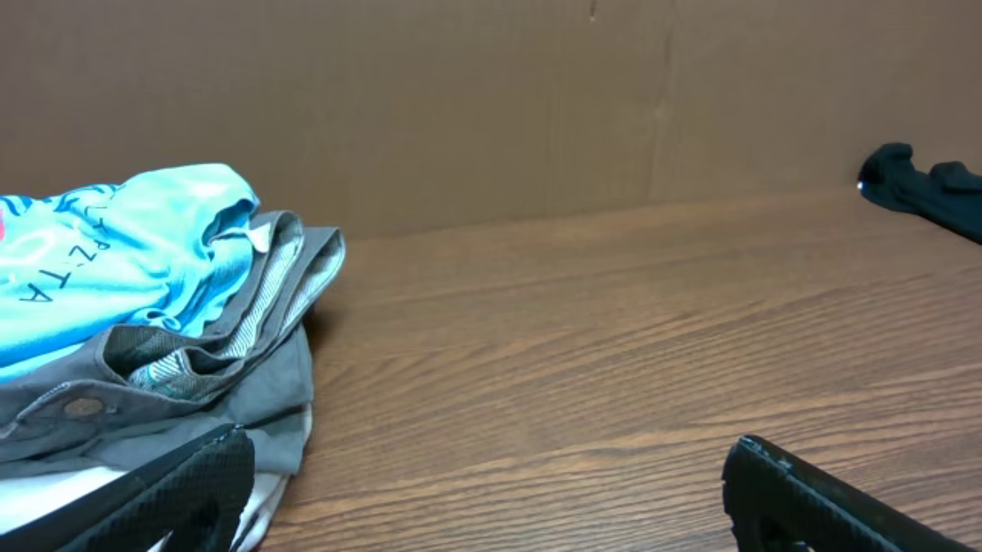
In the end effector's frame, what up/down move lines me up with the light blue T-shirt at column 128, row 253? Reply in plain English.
Shift 5.6 centimeters down.
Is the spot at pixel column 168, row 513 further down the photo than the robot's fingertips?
Yes.
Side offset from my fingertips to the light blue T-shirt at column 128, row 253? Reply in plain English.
23.8 centimeters to the left.
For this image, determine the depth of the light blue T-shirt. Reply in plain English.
I'd say 32.3 centimeters.
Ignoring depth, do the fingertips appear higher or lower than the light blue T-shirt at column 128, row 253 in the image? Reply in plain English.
In the image, the fingertips appear lower than the light blue T-shirt at column 128, row 253.
